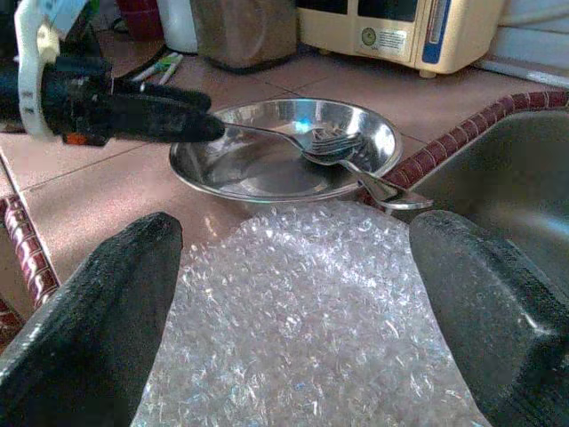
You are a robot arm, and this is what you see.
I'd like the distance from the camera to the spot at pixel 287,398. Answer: The spot at pixel 287,398 sits about 13.1 cm away.
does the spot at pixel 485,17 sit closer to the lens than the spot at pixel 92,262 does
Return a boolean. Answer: False
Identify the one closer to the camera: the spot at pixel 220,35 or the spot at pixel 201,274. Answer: The closer one is the spot at pixel 201,274.
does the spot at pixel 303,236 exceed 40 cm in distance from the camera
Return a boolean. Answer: False
